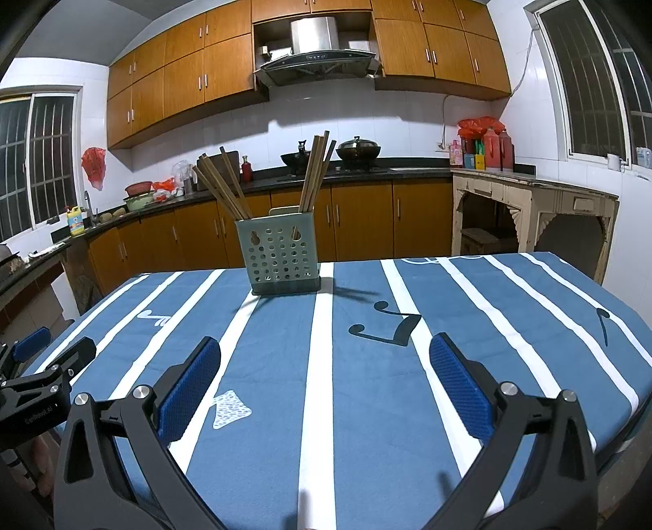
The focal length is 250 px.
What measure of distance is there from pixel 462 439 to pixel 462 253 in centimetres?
145.0

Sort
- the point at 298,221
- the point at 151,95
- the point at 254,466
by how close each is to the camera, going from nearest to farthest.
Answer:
1. the point at 254,466
2. the point at 298,221
3. the point at 151,95

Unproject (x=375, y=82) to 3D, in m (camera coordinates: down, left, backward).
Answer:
(-1.451, -0.400, -1.588)

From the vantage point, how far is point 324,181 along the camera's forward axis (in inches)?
57.19

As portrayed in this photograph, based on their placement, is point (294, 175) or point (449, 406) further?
point (294, 175)

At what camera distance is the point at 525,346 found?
0.24m

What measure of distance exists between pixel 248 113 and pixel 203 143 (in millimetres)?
493

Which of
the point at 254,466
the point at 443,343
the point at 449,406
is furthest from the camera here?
the point at 449,406

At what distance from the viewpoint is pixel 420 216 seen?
150.3 centimetres

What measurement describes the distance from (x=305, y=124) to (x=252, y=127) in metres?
0.46

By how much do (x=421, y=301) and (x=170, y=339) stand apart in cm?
40.8

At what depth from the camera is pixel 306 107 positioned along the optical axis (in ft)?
5.80

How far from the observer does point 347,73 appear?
1557mm

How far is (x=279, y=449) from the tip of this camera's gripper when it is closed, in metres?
0.14

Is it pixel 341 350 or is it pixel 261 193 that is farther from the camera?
pixel 261 193

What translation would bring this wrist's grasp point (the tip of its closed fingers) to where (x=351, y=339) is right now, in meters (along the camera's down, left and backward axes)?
(0.061, -0.033, -0.187)

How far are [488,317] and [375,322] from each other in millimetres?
176

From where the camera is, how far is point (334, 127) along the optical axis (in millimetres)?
1825

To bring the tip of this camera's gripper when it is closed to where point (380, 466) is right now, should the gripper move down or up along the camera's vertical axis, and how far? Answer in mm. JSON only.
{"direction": "down", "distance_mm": 128}

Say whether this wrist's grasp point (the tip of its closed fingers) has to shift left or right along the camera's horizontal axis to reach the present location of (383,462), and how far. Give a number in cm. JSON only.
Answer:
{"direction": "right", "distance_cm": 4.6}

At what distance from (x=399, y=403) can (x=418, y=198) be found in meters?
1.46

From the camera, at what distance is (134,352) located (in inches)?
11.52

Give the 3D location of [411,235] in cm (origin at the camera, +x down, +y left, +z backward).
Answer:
(-19.2, -55.6, -156.1)

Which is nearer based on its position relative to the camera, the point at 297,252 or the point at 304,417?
the point at 304,417

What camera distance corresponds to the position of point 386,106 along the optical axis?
68.09 inches

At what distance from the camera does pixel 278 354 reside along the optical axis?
11.81 inches

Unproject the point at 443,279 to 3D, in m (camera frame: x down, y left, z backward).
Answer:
(0.028, -0.226, -0.446)
